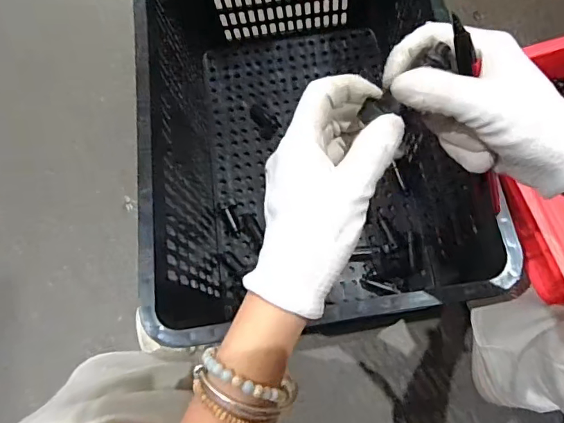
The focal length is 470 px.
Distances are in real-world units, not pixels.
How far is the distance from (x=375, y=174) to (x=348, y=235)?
0.118 ft

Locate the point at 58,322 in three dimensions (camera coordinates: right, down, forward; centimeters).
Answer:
(-34.6, 16.9, 79.2)

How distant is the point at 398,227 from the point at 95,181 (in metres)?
0.527

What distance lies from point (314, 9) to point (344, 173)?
0.640 m

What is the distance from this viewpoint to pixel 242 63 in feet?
2.842

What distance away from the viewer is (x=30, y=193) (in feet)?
2.775

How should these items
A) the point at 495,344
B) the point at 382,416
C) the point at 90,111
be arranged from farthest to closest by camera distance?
the point at 90,111
the point at 382,416
the point at 495,344

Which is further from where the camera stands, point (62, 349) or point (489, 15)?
point (489, 15)

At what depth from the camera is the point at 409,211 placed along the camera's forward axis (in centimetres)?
76.9

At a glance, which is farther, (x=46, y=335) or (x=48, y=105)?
(x=48, y=105)

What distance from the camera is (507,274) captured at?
443 millimetres

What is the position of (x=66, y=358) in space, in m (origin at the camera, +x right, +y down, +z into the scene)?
(-0.326, 0.219, 0.782)

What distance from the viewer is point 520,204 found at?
45.8 cm

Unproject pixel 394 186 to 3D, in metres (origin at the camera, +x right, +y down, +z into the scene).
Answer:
(0.188, -0.043, 0.770)

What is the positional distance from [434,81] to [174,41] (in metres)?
0.534

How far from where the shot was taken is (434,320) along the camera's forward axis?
734mm

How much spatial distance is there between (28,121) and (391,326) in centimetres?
71.2

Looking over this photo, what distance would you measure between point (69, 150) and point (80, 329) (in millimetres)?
306

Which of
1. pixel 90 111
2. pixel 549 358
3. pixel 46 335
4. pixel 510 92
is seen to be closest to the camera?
pixel 510 92

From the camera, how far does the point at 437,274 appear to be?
739mm

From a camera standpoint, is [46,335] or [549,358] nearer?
[549,358]

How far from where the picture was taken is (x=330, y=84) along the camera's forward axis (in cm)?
26.2

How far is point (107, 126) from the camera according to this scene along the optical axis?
2.818ft
